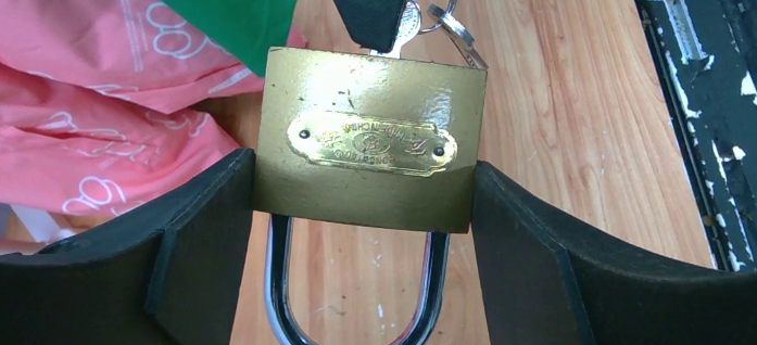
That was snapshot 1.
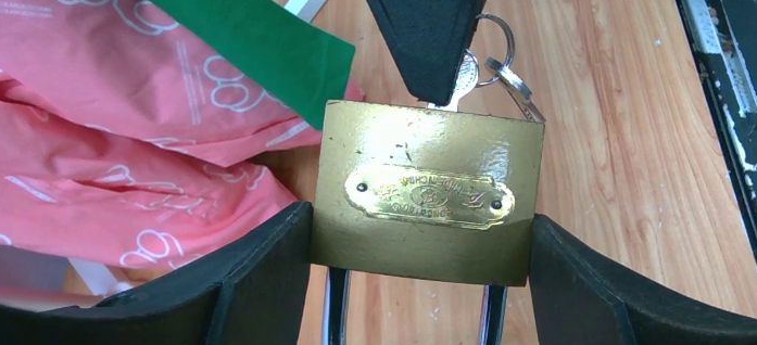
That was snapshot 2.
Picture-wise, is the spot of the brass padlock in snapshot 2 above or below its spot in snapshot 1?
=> below
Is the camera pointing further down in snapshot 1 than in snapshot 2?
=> yes
